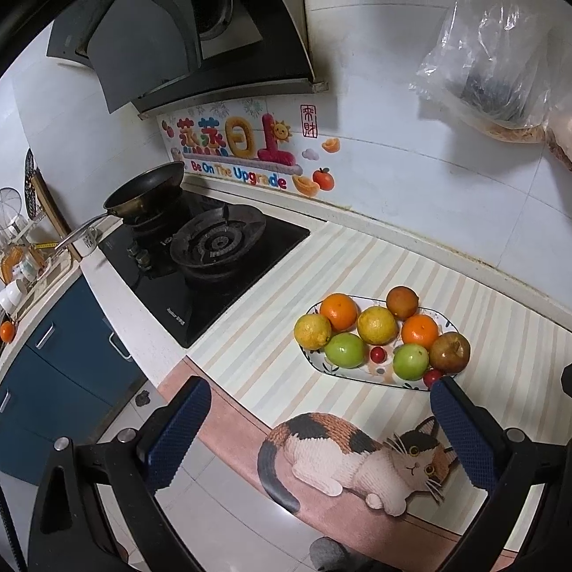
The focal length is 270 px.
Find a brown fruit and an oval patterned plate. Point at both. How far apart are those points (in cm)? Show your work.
Brown fruit: pixel (401, 300), depth ≈ 42.1 cm
Oval patterned plate: pixel (382, 374), depth ≈ 40.7 cm
Offset in the image plane ≈ 12.0 cm
Depth offset = 42.1 - 40.7 = 1.4 cm
Distance = √(offset in the image plane² + depth offset²) = √(12.0² + 1.4²) = 12.1 cm
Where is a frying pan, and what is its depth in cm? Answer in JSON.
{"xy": [152, 189], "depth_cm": 62.2}
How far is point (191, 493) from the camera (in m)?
0.879
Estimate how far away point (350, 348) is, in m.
0.394
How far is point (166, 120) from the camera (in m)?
0.755
